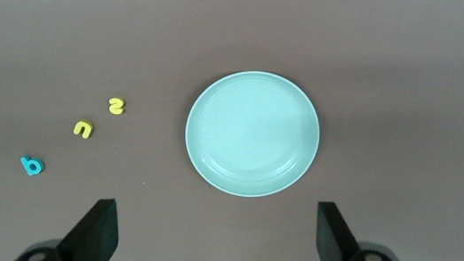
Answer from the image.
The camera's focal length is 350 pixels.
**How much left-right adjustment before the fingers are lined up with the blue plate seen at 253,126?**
Right: 3.0 centimetres.

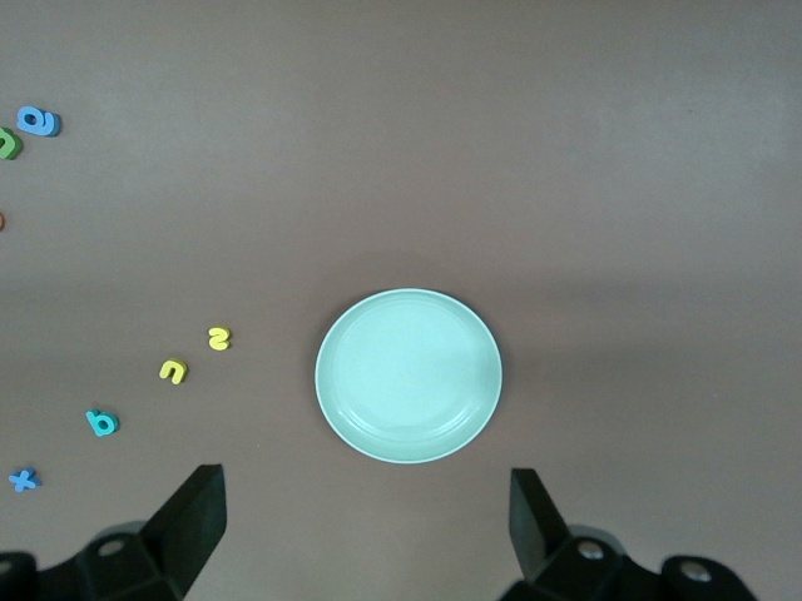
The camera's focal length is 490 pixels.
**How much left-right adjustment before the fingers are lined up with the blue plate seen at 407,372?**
Right: 1.8 centimetres.

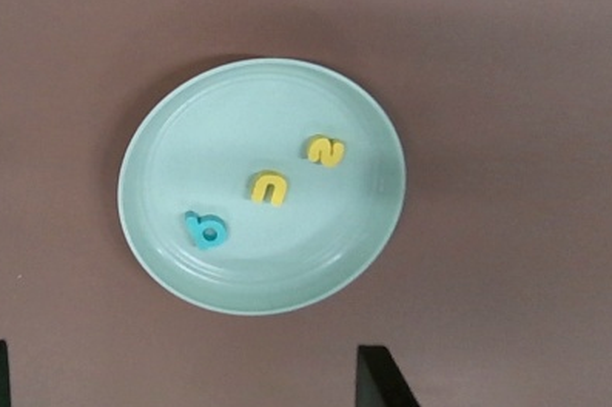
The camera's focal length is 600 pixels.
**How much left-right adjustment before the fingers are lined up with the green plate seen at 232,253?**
Right: 1.7 centimetres.

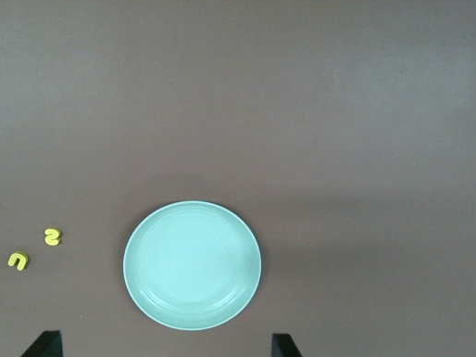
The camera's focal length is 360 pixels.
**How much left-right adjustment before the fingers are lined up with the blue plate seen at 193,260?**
Right: 1.3 centimetres.

